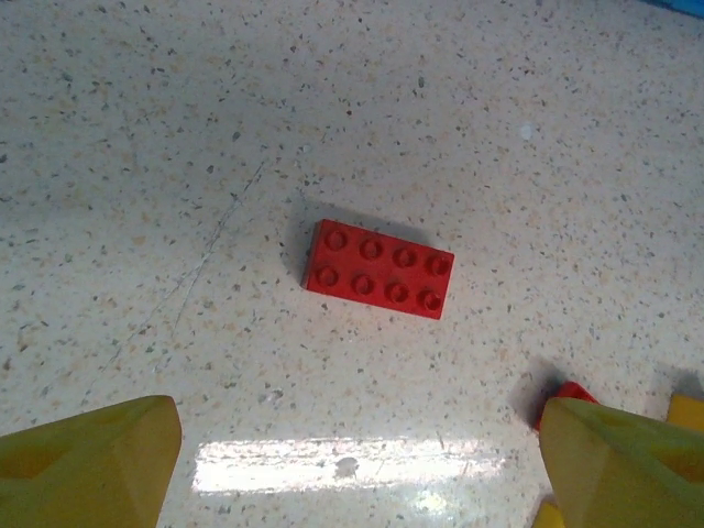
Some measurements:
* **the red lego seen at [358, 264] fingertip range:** 9.9 cm
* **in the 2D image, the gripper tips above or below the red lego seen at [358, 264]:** below
